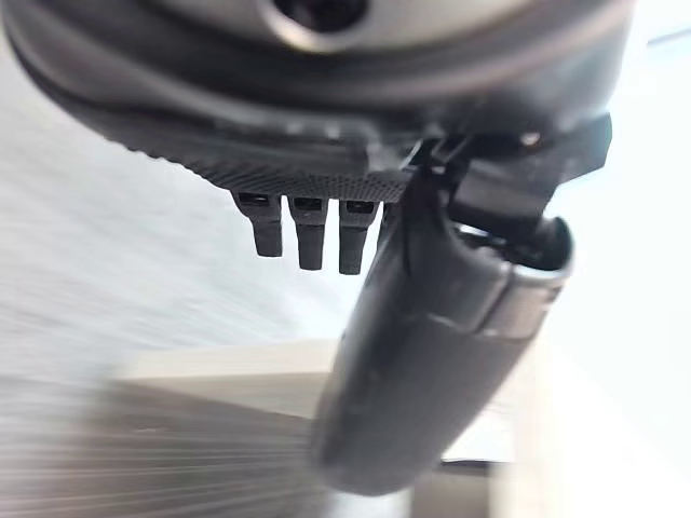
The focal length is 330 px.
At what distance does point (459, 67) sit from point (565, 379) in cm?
24.9

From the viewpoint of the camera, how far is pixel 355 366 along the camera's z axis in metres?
0.073

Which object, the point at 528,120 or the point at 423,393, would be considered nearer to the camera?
the point at 528,120

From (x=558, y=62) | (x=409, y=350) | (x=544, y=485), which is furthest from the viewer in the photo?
(x=544, y=485)

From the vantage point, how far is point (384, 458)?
0.268 feet

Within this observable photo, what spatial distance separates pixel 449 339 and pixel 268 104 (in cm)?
5.0

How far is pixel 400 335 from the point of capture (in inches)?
2.47

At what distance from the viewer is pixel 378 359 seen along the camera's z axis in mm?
68

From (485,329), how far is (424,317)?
1.1 centimetres

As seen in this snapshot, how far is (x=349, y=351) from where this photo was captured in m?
0.075

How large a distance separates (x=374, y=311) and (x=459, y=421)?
3.4cm

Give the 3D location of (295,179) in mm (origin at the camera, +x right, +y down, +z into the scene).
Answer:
(-16, -22, 80)

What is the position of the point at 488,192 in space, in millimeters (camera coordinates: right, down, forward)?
(21, -13, 55)

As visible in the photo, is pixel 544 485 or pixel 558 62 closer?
pixel 558 62

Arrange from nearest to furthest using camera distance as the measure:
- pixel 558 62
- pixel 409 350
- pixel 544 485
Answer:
1. pixel 558 62
2. pixel 409 350
3. pixel 544 485

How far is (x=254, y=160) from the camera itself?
0.219 ft

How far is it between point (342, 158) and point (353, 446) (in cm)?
6.8

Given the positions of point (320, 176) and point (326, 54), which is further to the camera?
point (320, 176)

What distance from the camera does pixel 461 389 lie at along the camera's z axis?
0.067 metres

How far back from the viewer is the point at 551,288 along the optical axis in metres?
0.055

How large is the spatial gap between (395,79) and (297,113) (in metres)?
0.016

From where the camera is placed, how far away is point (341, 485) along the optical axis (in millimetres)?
92

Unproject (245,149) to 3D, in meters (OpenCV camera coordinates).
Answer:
(-0.022, -0.023, 0.062)
